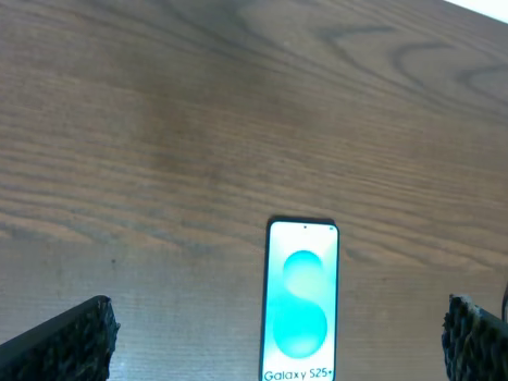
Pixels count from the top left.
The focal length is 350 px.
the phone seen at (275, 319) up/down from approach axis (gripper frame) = down by 177 millimeters
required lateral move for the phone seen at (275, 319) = left
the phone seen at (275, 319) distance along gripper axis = 175 millimeters
